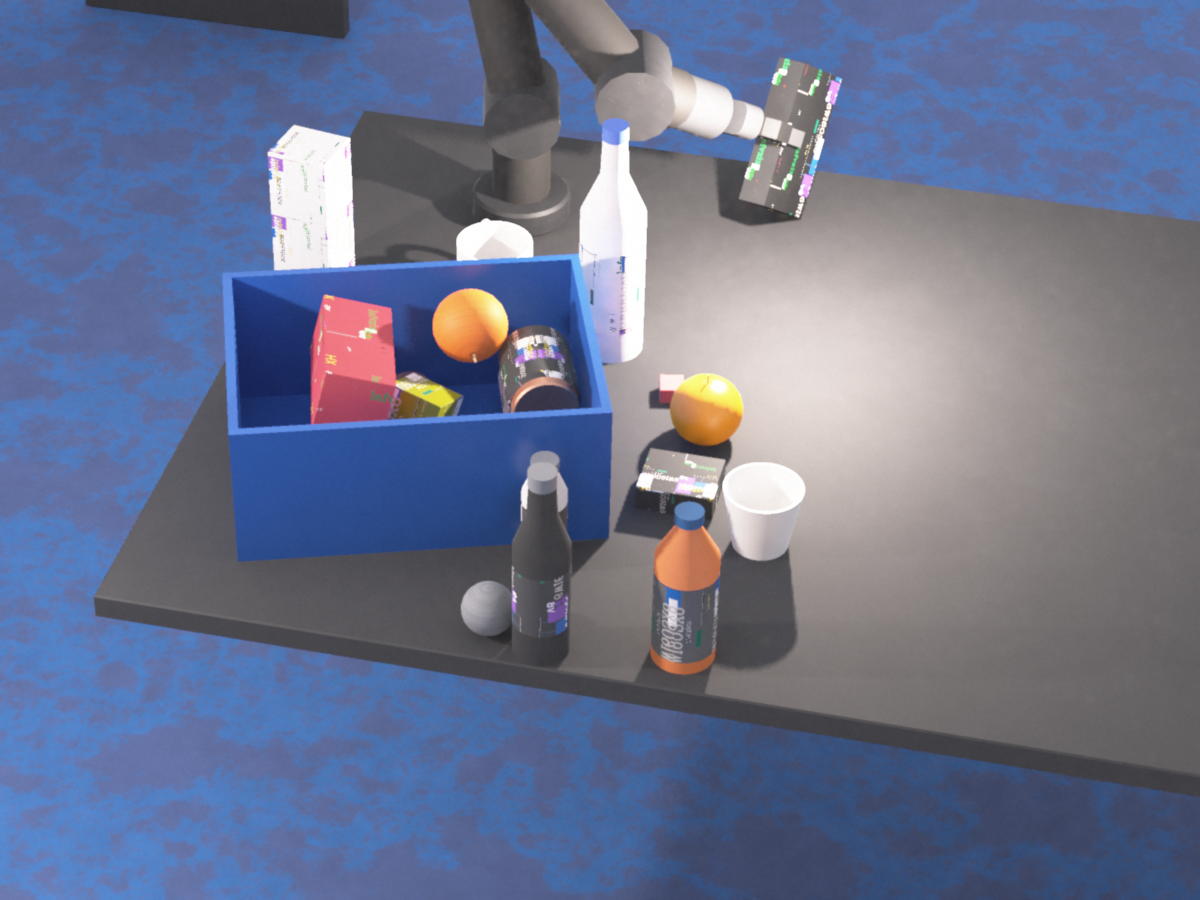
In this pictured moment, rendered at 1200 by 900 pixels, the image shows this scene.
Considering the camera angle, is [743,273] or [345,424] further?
[743,273]

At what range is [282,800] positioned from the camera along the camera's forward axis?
382.1 centimetres

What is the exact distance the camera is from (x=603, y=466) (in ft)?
10.18

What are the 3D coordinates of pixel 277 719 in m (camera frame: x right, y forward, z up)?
(-0.436, 3.943, -0.364)

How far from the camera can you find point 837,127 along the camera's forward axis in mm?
5191

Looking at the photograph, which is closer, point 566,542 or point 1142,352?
point 566,542

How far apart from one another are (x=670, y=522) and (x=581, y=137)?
81.18 inches

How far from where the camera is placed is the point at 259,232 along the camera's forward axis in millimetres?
4887

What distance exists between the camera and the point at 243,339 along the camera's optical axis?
3.30 metres

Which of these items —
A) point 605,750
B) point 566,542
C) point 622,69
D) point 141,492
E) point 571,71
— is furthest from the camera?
point 571,71

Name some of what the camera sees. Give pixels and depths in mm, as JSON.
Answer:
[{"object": "box", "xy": [311, 200], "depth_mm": 3397}, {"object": "ball", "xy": [487, 608], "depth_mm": 2995}]

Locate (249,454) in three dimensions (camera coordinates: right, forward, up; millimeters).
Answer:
(-364, 3035, -5)

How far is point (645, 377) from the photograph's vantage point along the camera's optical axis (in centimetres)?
339.9

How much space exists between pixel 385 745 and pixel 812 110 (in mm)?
1026

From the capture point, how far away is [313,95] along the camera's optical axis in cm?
524.4

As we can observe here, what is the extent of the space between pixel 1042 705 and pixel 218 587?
34.19 inches

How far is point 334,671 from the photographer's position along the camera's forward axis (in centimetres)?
402.2

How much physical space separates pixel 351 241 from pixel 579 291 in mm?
381
